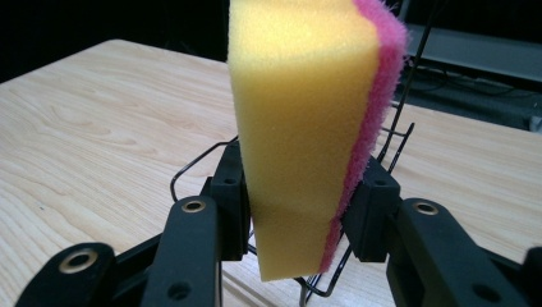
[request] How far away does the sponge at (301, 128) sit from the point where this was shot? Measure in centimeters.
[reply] 5.0 cm
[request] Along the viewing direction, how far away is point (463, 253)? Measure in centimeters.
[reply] 5.2 cm
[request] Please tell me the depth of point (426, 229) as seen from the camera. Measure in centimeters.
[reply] 6.0 cm
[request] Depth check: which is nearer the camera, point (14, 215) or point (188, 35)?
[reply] Point (14, 215)
